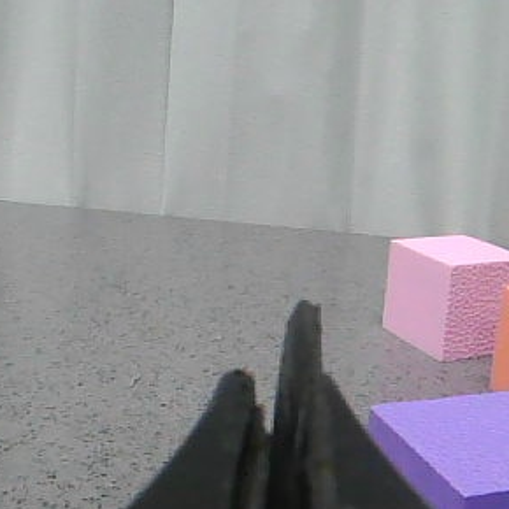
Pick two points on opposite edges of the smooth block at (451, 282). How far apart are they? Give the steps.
Actual size ≈ 8.0 cm
Opposite edges: (428, 354), (466, 237)
Apparent size = √((466 − 428)² + (354 − 237)²) = 123 px
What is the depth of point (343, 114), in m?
0.796
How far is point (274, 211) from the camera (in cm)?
82.3
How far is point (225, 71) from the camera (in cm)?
79.7
